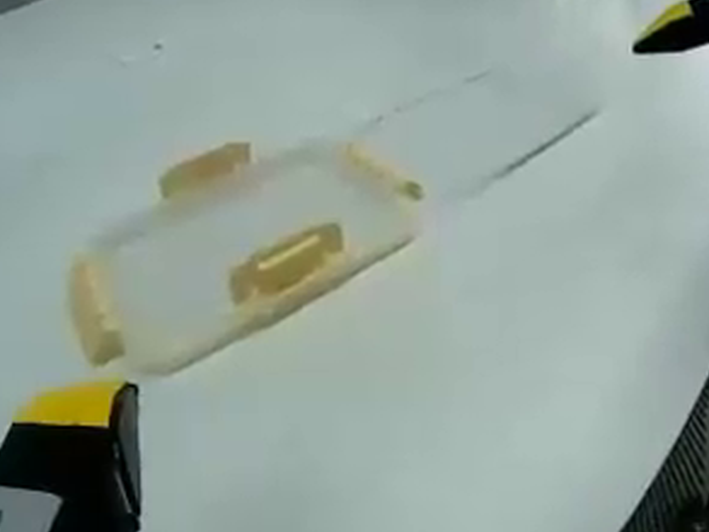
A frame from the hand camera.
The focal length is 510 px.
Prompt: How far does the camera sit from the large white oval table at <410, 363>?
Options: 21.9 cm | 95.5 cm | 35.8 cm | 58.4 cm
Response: 21.9 cm

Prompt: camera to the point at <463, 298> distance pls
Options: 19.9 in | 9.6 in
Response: 9.6 in

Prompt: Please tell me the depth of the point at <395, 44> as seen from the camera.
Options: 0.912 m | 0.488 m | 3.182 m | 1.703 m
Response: 0.488 m

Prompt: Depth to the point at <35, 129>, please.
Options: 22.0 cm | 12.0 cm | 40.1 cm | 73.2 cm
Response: 40.1 cm

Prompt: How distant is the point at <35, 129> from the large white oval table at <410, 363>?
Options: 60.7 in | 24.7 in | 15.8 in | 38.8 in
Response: 15.8 in

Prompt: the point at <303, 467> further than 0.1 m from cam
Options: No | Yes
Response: Yes

